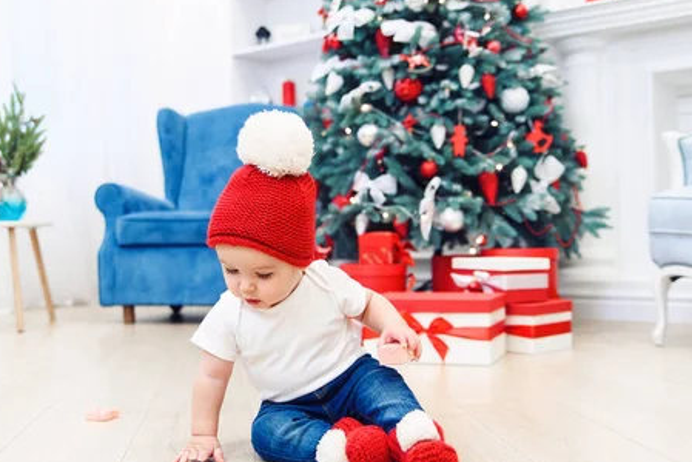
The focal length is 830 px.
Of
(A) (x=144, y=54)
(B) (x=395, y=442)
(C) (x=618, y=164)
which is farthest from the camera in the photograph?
(A) (x=144, y=54)

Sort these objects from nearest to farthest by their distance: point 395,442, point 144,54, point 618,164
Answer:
point 395,442 < point 618,164 < point 144,54

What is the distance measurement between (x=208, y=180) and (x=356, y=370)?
99.8 inches

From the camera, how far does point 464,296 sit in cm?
228

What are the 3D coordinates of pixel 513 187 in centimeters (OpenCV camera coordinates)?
(59, -15, 291)

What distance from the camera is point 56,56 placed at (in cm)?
419

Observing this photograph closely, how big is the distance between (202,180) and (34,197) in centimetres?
96

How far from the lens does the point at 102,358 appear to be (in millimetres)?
2472

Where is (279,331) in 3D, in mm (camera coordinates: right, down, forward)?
(-103, 157, 1295)

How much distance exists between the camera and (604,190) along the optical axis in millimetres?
3368

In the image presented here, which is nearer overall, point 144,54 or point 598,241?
point 598,241

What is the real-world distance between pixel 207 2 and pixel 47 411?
336cm

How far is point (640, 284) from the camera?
3.25 metres

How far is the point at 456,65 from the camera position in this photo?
9.70 feet

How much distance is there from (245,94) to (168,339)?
6.75ft

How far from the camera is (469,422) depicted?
1536 mm

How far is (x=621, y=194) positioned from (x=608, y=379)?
5.25 feet

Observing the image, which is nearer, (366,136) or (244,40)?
(366,136)

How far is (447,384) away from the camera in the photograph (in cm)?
195

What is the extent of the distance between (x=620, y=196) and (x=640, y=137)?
0.81 ft

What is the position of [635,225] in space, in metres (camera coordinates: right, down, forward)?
(1.17, -0.02, 3.36)

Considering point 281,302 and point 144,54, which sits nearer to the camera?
point 281,302

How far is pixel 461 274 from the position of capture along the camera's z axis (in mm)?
2603
